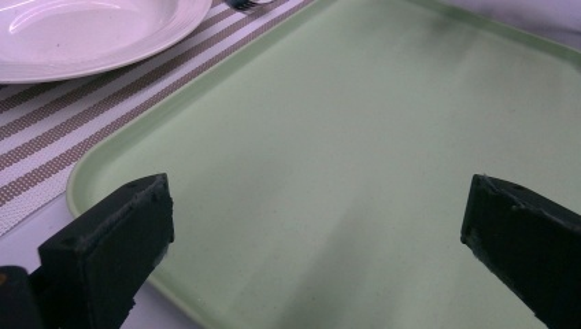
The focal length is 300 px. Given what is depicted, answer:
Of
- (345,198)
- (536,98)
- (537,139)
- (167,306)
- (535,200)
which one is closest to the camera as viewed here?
(535,200)

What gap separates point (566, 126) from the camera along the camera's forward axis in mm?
232

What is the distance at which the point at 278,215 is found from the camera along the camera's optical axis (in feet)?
0.524

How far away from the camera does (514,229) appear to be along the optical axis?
0.232ft

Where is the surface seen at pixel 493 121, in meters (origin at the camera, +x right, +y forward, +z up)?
(0.158, 0.227, 0.033)

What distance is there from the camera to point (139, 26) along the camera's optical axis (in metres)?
0.247

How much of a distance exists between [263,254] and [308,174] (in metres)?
0.055

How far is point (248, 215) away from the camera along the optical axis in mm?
158

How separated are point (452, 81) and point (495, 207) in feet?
0.700

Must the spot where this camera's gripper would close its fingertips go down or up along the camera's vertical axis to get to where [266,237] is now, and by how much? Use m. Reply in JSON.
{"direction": "down", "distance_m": 0.031}

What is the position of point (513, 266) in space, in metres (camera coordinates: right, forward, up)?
(0.055, 0.072, -0.025)

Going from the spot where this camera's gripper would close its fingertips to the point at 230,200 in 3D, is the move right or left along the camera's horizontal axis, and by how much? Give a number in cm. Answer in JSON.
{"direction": "left", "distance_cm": 4.2}

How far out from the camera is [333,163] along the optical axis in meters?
0.185

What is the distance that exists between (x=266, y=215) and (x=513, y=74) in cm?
26.8

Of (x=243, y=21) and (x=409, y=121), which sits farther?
(x=243, y=21)

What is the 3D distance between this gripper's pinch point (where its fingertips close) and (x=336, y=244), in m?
0.055

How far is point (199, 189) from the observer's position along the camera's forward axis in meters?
0.164

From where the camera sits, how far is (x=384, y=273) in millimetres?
146

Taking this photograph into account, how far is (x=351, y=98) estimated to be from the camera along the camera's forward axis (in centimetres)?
22.5

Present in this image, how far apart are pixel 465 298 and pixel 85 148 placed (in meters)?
0.222

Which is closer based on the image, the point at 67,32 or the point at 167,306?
the point at 167,306

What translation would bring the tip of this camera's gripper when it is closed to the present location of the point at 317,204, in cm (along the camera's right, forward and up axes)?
(0.5, 5.4, -1.6)

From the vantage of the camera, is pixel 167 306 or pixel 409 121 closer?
pixel 167 306

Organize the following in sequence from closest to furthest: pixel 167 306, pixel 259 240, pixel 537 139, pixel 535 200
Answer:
pixel 535 200 → pixel 167 306 → pixel 259 240 → pixel 537 139

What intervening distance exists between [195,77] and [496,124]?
233 millimetres

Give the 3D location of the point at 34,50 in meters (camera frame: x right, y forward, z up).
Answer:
(-0.186, 0.216, 0.084)

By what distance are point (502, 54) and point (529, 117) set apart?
3.58 inches
